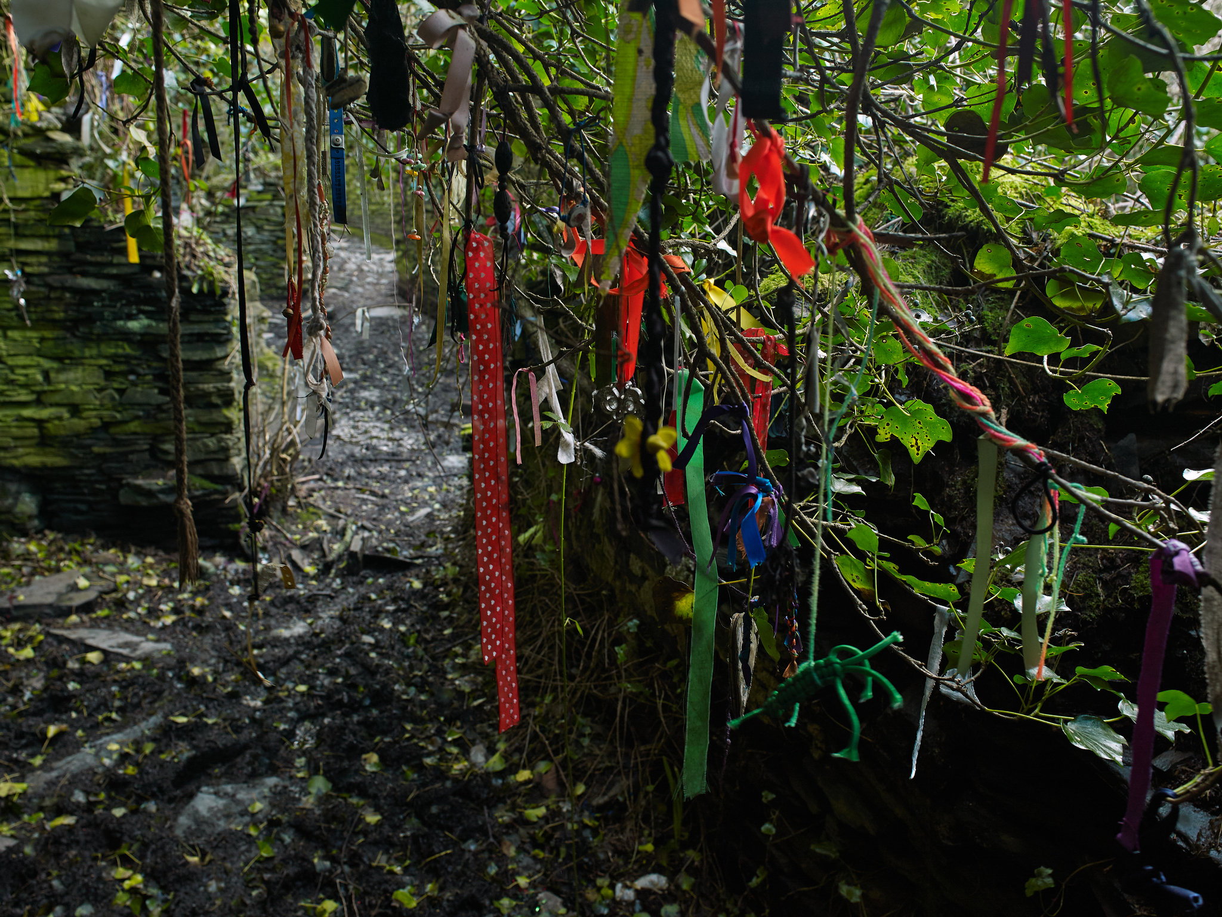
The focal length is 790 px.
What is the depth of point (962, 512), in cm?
141.0
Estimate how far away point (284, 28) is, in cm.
81.4
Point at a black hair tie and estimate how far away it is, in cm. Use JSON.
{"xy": [1048, 497], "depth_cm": 64.3}
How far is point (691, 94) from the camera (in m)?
0.602
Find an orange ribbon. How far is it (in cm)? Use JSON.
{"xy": [770, 202], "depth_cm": 57.3}
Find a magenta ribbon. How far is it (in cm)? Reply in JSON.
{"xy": [1150, 676], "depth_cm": 60.8}
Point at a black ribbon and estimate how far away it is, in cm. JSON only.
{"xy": [208, 122], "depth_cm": 99.6}
